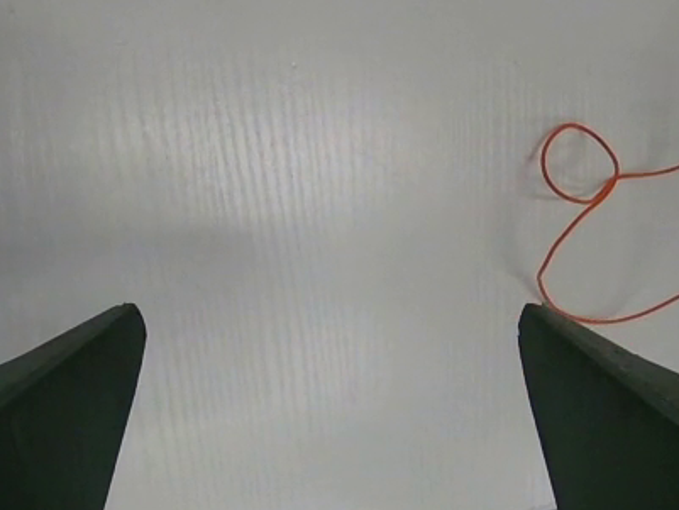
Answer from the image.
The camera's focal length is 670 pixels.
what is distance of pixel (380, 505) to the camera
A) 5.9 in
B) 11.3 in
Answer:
B)
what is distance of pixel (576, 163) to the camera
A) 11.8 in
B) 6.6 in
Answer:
A)
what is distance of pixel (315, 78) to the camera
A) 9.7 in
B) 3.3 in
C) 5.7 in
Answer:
A)
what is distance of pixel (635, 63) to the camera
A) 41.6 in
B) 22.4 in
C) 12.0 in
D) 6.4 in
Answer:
C)
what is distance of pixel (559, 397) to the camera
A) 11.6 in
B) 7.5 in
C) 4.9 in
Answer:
C)
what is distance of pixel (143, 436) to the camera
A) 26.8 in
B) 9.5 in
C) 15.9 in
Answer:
B)
